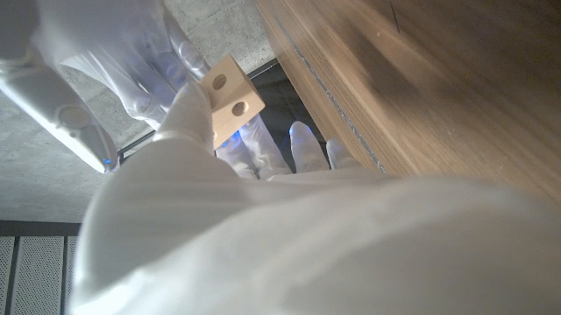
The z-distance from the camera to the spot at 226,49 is 75.7 cm.
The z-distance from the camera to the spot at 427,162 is 18.7 cm.
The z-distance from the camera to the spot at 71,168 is 90.3 cm.
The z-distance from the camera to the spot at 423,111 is 16.1 cm.
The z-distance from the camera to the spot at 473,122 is 12.5 cm.
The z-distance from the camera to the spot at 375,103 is 22.7 cm.
